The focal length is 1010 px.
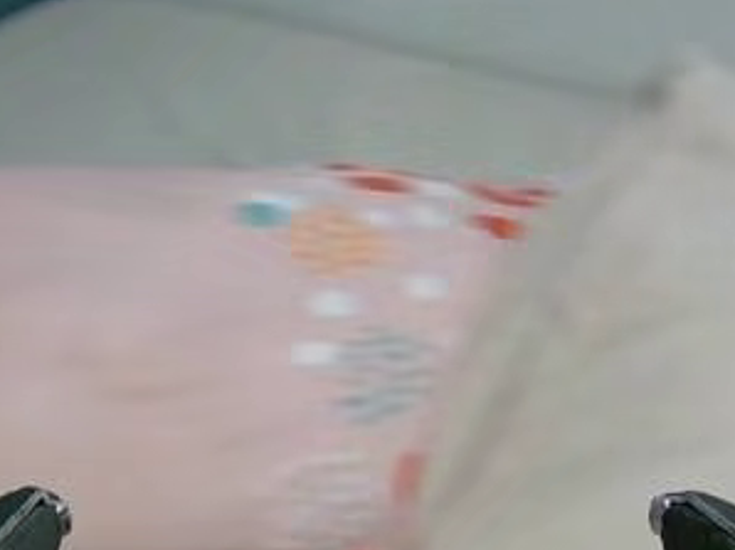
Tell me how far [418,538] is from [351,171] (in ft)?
0.92

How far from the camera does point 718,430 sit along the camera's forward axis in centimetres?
42.5

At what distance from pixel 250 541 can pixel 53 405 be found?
12.5cm

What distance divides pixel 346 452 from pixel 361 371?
0.05 meters

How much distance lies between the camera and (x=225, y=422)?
510 millimetres

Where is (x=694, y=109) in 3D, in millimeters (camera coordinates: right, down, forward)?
(195, -98, 635)

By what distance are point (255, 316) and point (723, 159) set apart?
278mm

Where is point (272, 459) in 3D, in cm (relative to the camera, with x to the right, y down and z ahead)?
(-4.9, 9.4, 50.2)

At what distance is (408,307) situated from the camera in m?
0.57

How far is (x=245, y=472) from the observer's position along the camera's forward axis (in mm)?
497

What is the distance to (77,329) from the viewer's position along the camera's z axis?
535 millimetres

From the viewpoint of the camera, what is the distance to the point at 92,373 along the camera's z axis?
0.52 meters

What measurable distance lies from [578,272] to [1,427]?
12.12 inches

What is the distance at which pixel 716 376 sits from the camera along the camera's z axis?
448 millimetres

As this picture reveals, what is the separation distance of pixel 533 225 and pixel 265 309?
0.17 metres

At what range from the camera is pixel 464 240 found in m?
0.61

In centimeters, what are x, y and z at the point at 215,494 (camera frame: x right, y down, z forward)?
(-7.6, 10.9, 48.9)

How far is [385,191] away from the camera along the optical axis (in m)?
0.64
